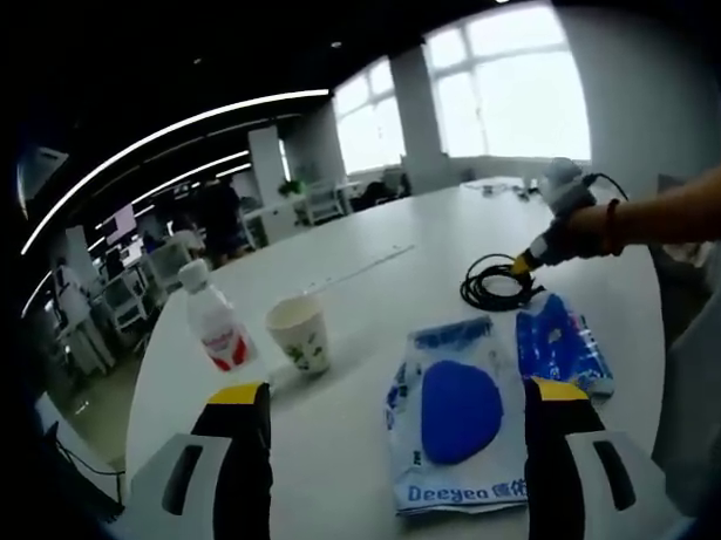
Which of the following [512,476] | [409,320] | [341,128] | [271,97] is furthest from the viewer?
[341,128]

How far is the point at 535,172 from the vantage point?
1809mm

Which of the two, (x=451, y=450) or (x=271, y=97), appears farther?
(x=271, y=97)

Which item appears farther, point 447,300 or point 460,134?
point 460,134

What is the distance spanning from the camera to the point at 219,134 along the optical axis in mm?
4017

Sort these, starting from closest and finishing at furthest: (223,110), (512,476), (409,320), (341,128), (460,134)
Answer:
(512,476) → (409,320) → (460,134) → (223,110) → (341,128)

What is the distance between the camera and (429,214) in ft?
2.85

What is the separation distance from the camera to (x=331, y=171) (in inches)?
190.13

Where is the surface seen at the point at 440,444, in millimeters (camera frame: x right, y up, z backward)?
(60, -142, -158)

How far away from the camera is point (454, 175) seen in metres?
1.61

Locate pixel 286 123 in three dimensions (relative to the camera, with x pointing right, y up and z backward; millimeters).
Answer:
(-1943, 3635, -5261)

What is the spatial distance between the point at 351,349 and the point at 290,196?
356.3 centimetres

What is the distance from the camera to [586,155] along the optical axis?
1275mm

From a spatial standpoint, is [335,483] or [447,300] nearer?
[335,483]

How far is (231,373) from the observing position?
0.744 ft

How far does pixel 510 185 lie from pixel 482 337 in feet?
4.36

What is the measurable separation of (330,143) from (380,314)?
16.131 ft

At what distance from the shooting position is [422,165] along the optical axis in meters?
1.52

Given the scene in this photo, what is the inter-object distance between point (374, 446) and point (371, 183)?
2.73 m

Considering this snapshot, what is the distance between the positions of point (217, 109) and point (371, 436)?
14.220 ft

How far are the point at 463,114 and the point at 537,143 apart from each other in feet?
3.01

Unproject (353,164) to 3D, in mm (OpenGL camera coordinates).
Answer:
(-162, 1896, -4209)

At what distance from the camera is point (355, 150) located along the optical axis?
4.00 metres
